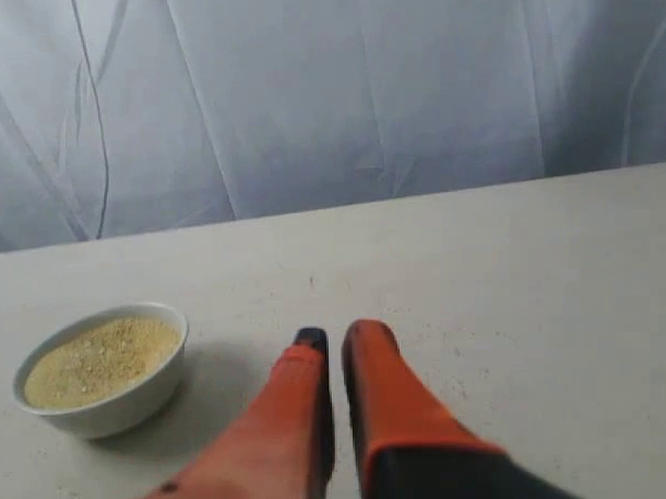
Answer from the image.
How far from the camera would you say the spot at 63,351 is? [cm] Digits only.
43.2
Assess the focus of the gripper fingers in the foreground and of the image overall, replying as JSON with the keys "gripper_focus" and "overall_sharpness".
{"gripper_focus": "blurry", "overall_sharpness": "soft"}
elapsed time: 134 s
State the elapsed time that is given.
The elapsed time is 134 seconds.
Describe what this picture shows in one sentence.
Orange and black gripper fingers reach over a pale tabletop that holds a white bowl of yellowish-tan grainy material, with a light grey sheet hanging behind it.
